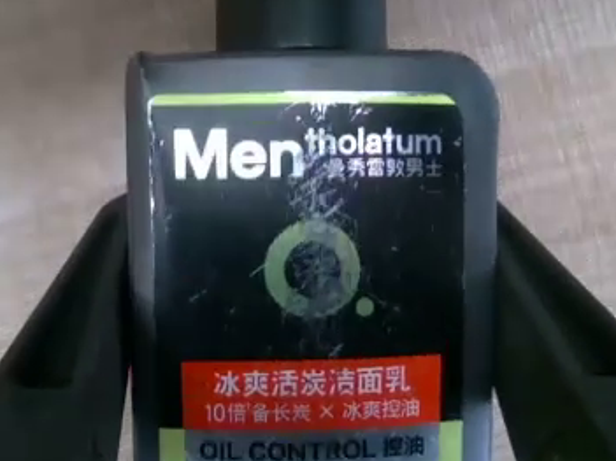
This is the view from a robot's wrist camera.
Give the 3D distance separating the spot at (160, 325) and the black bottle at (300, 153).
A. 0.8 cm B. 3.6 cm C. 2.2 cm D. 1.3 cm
B.
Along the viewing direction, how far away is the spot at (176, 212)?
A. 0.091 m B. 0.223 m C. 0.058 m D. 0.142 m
A.
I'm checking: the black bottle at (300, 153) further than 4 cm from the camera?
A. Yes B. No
A.
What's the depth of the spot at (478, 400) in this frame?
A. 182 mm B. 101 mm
B.
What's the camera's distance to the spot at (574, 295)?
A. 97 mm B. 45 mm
A.
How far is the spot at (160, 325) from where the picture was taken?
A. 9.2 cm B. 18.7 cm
A.
